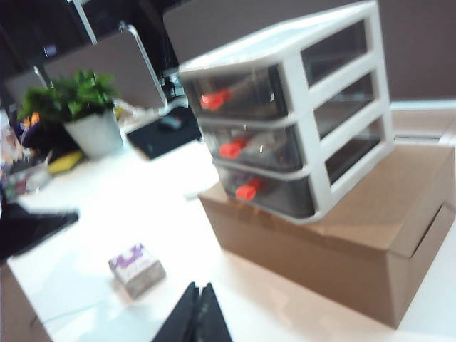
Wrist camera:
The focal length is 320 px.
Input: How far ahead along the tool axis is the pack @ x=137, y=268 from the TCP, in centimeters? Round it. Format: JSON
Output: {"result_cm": 22}
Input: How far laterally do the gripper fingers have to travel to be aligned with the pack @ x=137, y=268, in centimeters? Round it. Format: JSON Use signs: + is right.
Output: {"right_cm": -12}
